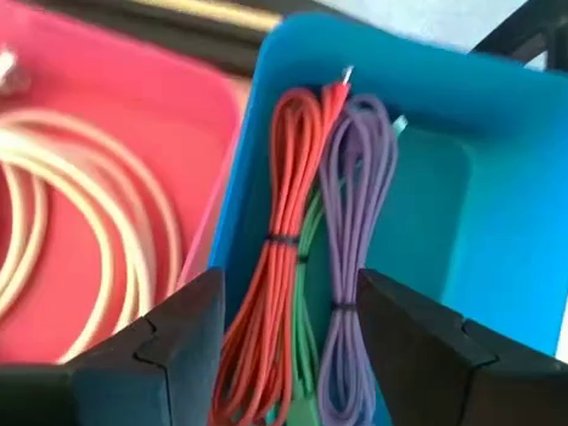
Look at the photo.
1. Is the pink bin at pixel x=152, y=96 inside 290 mm of the manipulator's finger tips?
Yes.
2. The blue bin at pixel x=476, y=237: left or right of the hand?
Right.
3. Going 60 mm along the direction the fingers point: short of the blue bin at pixel x=476, y=237 still?
Yes.
